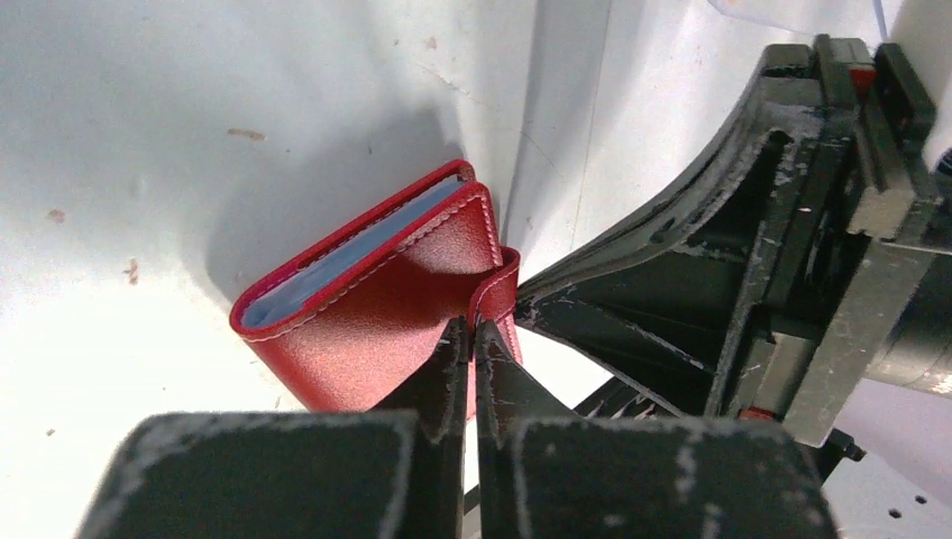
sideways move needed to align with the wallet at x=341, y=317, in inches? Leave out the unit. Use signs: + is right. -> -1.3
